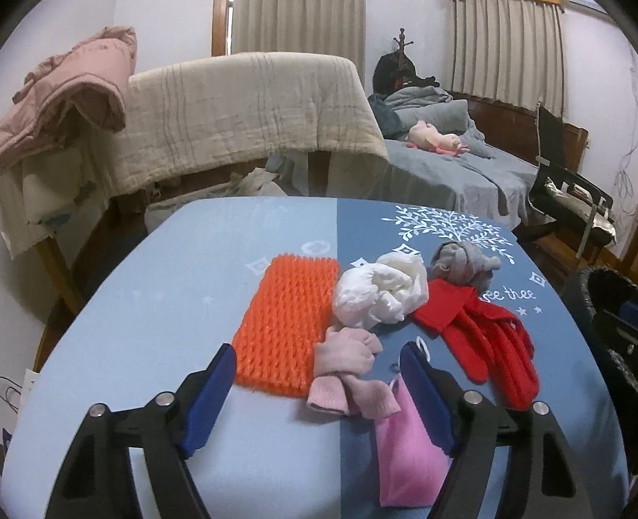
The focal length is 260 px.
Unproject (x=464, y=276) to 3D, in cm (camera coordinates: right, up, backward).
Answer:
(13.4, -1.4, -21.2)

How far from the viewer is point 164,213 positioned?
1.57 meters

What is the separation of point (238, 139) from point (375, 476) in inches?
24.44

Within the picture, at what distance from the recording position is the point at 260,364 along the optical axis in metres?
0.15

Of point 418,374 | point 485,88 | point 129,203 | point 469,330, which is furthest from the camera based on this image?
point 485,88

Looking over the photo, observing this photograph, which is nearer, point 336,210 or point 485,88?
point 336,210

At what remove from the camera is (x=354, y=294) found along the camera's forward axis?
0.541 feet

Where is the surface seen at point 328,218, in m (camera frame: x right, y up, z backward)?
(0.012, 0.057, -0.354)

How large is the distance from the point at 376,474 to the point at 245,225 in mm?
313

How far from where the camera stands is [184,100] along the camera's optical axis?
42.8 centimetres

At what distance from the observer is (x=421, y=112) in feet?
4.60

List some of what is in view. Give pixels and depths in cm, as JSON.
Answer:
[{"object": "pale pink knotted cloth", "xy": [346, 373], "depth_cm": 13.2}, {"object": "red glove", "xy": [483, 339], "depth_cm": 16.8}, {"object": "blue-covered bench", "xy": [158, 318], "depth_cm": 19.8}, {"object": "balled grey cloth", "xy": [462, 263], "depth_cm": 21.1}, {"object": "bright pink face mask", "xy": [407, 458], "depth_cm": 9.5}, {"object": "crumpled white wad", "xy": [382, 293], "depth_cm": 18.0}]

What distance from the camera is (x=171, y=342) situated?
17.8cm

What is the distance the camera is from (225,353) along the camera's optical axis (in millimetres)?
101

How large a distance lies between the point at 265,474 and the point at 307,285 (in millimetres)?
147

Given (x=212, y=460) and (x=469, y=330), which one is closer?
(x=212, y=460)

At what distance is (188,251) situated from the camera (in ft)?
0.94

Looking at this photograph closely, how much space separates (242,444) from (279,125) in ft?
2.02
